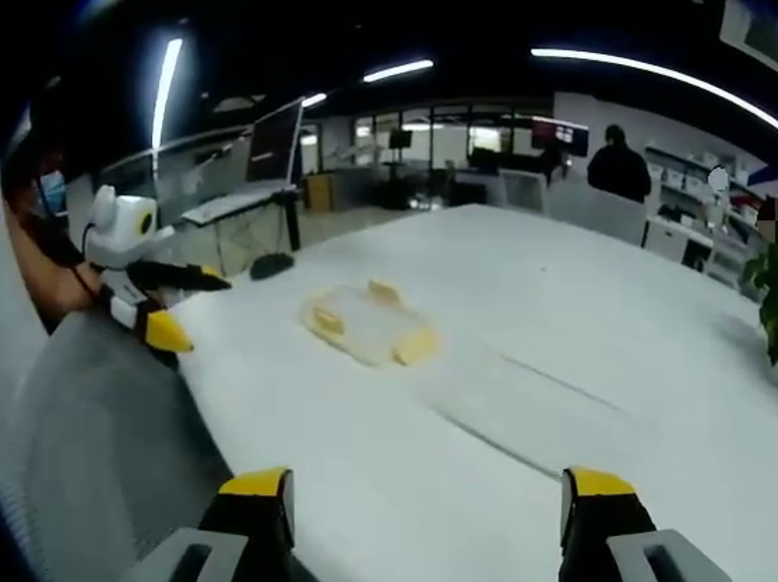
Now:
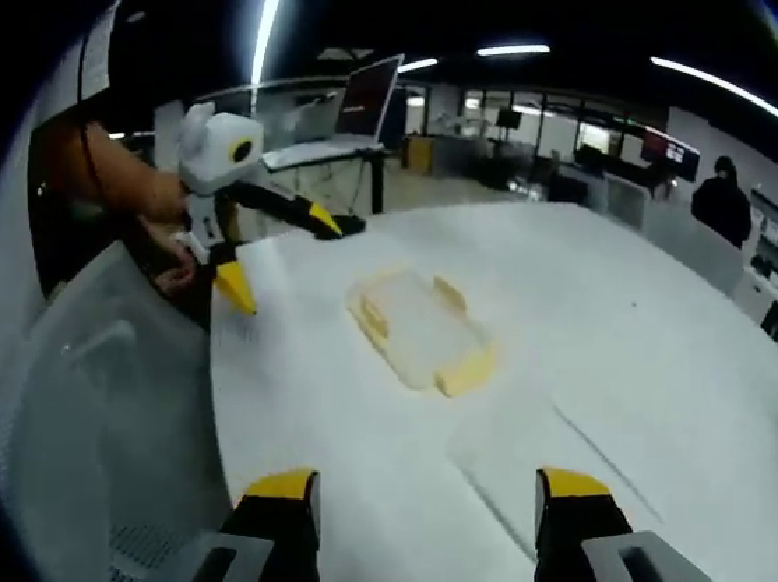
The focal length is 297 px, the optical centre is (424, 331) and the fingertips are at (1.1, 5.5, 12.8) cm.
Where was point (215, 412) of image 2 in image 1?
[208, 427]
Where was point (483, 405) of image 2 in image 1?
[438, 365]
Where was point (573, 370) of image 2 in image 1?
[507, 327]
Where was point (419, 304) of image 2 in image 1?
[360, 307]
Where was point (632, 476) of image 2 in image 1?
[594, 392]
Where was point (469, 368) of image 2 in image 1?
[417, 342]
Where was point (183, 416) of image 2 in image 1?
[179, 440]
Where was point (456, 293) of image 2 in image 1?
[390, 291]
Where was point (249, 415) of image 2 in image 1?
[238, 421]
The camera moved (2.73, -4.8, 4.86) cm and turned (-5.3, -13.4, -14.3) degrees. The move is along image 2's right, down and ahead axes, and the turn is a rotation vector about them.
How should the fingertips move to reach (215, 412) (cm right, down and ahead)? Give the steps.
Match in image 1: (208, 427)
Lens distortion: too large to triangulate
Estimated depth ≈ 21.4 cm
Right of the camera ≈ -19.0 cm
Down from the camera ≈ 7.4 cm
From the fingertips = (right, down, depth) - fingertips = (-19.0, 7.4, 21.4) - (1.1, 5.5, 12.8) = (-20.1, 1.9, 8.6) cm
Between the fingers? no
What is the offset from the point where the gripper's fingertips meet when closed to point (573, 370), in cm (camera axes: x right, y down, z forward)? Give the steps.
Match in image 1: (507, 327)
Lens distortion: too large to triangulate
Estimated depth ≈ 29.1 cm
Right of the camera ≈ 16.2 cm
Down from the camera ≈ 4.3 cm
From the fingertips = (right, down, depth) - fingertips = (16.2, 4.3, 29.1) - (1.1, 5.5, 12.8) = (15.1, -1.2, 16.3) cm
Between the fingers? no
